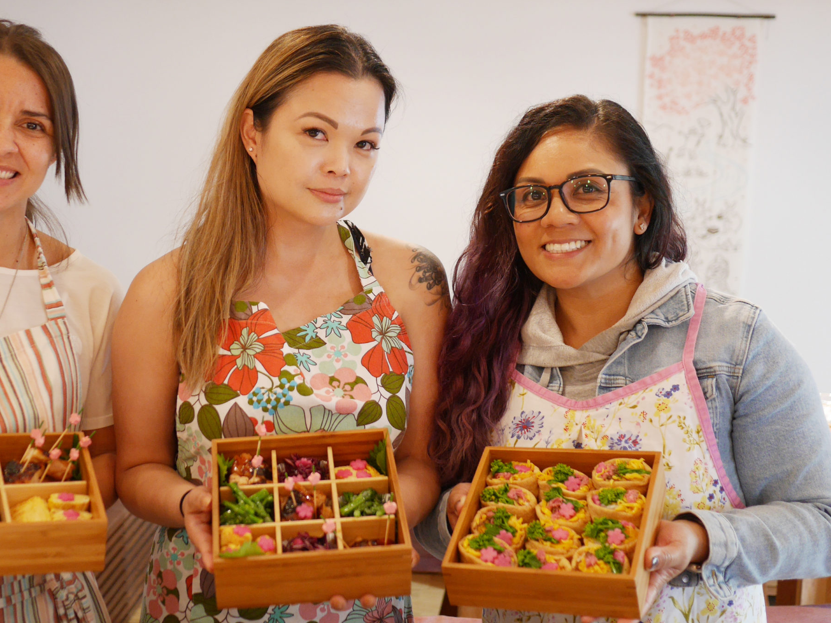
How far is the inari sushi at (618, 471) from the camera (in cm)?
128.9
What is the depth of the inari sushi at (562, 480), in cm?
132.6
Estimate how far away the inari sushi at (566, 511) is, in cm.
125.1
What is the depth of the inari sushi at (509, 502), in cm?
129.5
